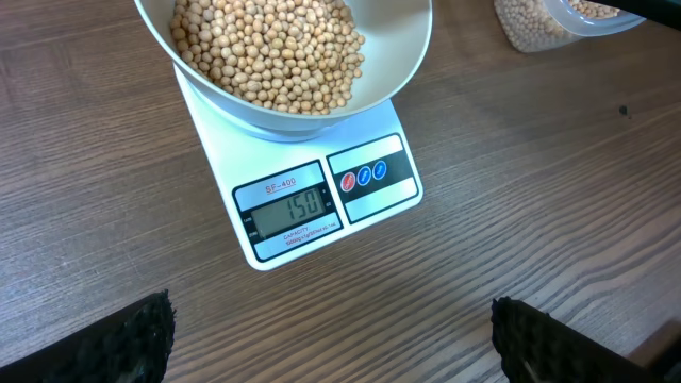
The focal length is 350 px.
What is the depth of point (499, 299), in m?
0.310
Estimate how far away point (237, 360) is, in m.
0.238
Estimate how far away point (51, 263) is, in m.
0.215
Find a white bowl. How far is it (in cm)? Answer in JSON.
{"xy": [394, 21], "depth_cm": 23.9}
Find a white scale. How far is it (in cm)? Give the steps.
Position in the image: (311, 186)
Opposite edges: (214, 172), (392, 105)
Size in pixels = sqrt((392 - 214)**2 + (172 - 105)**2) = 190 px
Physical size ~ 15.0 cm
Distance from the camera = focal length * physical size / size in pixels = 350 * 15.0 / 190 = 27.6 cm
